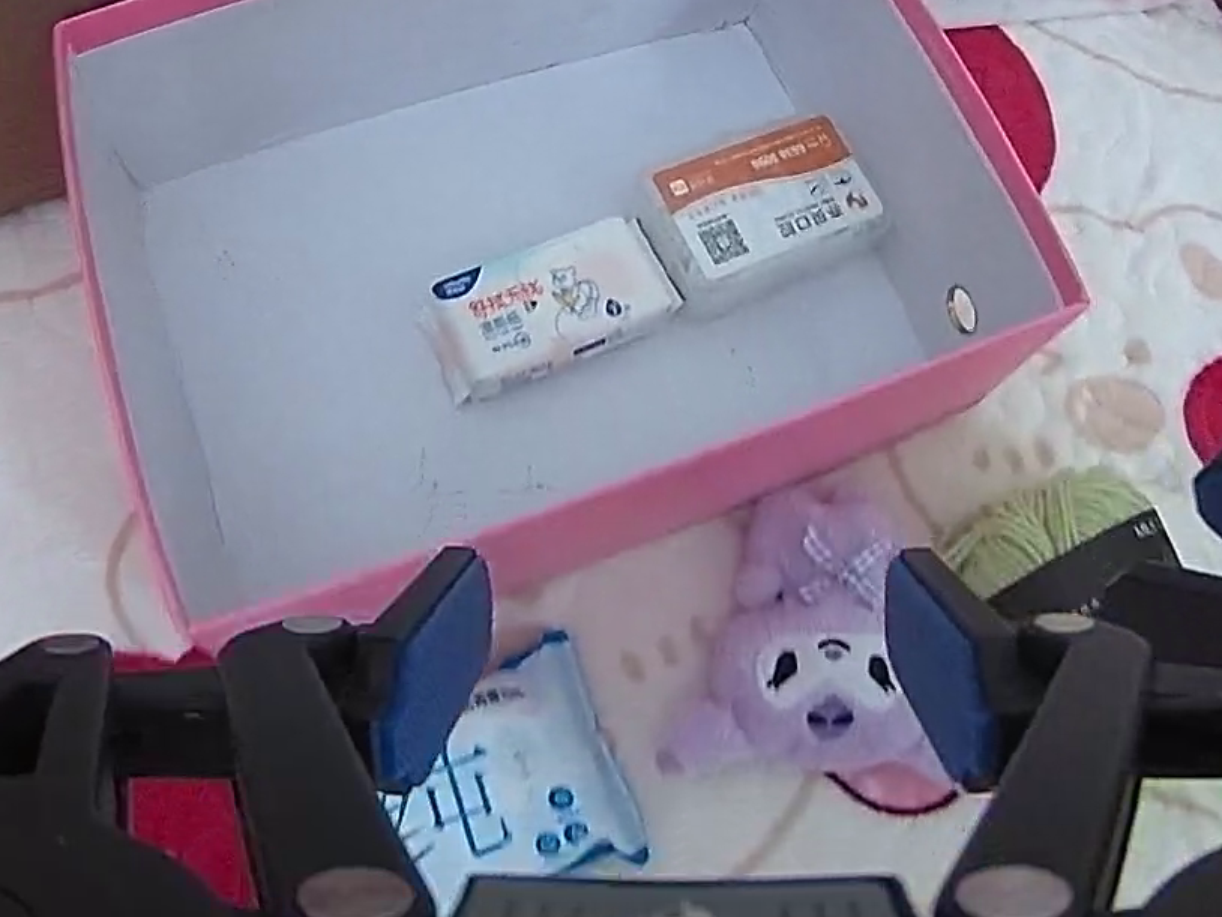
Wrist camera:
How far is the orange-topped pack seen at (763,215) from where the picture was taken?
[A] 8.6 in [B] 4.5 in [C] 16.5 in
[C]
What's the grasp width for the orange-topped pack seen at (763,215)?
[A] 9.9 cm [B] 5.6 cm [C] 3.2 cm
[B]
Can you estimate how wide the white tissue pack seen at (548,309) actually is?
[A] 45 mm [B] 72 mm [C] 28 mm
[A]
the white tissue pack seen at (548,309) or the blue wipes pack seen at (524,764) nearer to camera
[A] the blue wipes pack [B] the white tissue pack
[A]
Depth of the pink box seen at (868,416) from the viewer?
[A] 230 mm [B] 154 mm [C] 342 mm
[C]
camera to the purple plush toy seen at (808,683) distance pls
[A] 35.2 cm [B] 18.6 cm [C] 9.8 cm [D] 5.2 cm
[A]
